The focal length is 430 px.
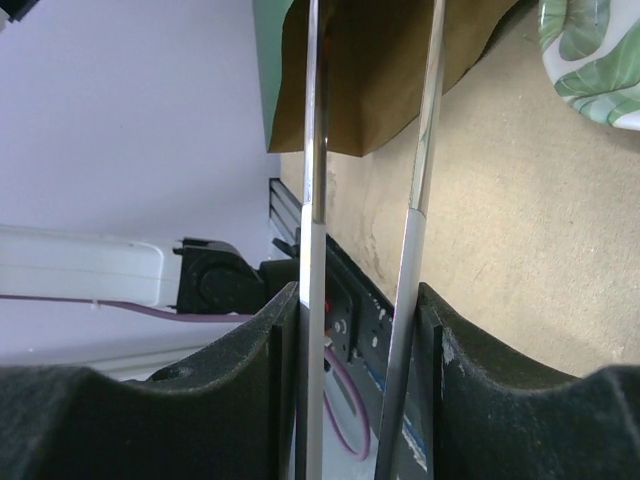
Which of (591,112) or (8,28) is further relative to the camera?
(8,28)

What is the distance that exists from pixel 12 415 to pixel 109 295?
1.307 feet

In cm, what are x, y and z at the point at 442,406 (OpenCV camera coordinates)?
(2.5, 3.4, 8.6)

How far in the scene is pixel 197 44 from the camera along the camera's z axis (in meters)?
0.628

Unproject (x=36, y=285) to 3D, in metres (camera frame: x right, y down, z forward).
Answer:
(-0.236, 0.038, 0.383)

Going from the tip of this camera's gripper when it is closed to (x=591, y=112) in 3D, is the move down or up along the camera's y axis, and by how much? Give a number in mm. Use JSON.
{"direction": "up", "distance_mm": 59}

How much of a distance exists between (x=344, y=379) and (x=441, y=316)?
32.0 cm

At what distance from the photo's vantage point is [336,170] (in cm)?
43.0

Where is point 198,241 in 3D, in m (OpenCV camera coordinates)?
(-0.118, 0.002, 0.437)

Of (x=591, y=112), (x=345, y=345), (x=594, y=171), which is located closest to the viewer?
(x=591, y=112)

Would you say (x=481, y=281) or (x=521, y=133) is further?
(x=481, y=281)

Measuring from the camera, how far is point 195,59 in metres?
0.634

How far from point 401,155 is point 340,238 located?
150 millimetres

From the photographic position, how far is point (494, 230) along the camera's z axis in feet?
0.690

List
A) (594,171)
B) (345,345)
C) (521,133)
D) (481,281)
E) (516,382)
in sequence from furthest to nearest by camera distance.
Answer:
(345,345)
(481,281)
(521,133)
(594,171)
(516,382)

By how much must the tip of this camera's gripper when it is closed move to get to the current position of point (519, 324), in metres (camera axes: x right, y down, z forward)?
(0.082, 0.023, 0.049)

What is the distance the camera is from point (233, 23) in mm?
632

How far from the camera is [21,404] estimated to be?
0.114ft

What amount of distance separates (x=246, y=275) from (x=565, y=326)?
0.303 metres

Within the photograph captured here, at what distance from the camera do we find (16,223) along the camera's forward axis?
2.097 feet

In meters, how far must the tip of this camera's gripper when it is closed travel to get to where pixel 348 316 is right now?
0.246

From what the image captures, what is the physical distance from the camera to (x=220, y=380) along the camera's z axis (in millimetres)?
68

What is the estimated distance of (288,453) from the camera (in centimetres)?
10.9

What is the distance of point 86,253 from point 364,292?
241 mm

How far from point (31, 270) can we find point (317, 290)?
0.349 meters

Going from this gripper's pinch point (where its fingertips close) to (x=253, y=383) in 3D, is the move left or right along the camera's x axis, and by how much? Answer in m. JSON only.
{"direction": "left", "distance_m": 0.025}

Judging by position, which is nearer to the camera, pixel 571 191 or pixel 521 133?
pixel 571 191
